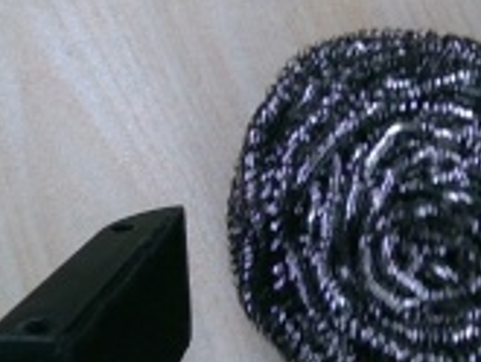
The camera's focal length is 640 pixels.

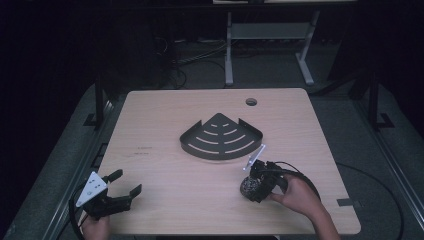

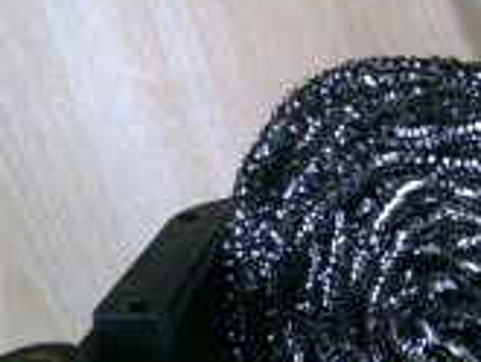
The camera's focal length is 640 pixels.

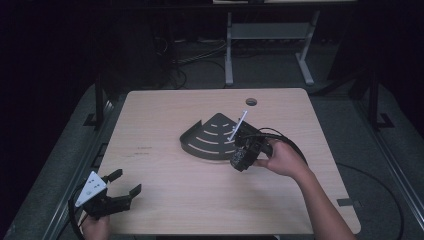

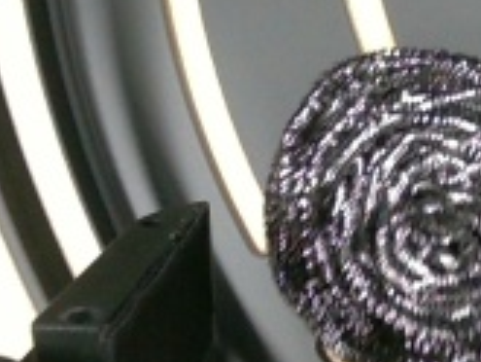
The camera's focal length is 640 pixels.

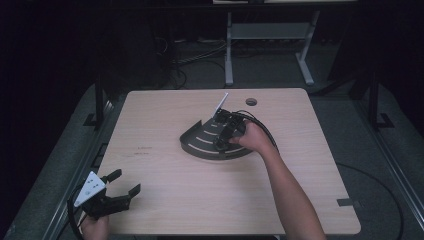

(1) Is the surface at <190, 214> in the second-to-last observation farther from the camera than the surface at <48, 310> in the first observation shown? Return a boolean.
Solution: true
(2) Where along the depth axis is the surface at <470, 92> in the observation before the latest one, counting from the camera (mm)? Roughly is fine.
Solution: 101 mm
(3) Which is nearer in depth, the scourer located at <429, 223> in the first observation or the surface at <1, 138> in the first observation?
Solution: the scourer located at <429, 223> in the first observation
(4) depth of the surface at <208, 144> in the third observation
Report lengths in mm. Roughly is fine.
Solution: 188 mm
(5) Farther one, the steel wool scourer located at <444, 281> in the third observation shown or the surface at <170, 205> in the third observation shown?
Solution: the surface at <170, 205> in the third observation shown
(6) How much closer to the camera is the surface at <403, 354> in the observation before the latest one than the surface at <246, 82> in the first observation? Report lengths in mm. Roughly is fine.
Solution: 24 mm
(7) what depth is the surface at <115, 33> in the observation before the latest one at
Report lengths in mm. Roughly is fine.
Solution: 154 mm
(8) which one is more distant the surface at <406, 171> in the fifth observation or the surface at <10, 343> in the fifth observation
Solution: the surface at <10, 343> in the fifth observation
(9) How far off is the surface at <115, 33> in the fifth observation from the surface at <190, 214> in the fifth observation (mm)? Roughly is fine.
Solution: 70 mm
